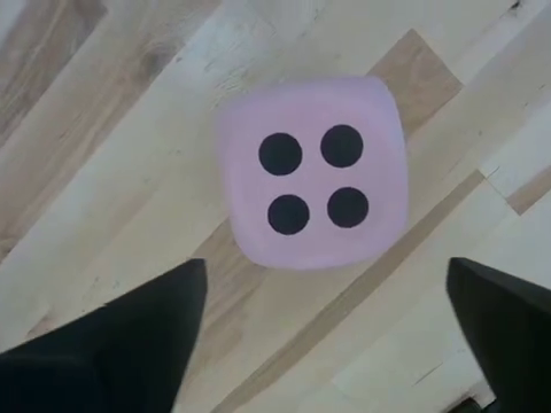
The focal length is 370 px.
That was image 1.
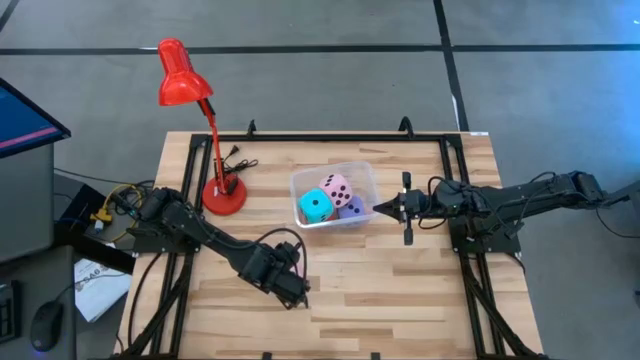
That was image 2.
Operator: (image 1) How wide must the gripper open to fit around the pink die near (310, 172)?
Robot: around 7.6 cm
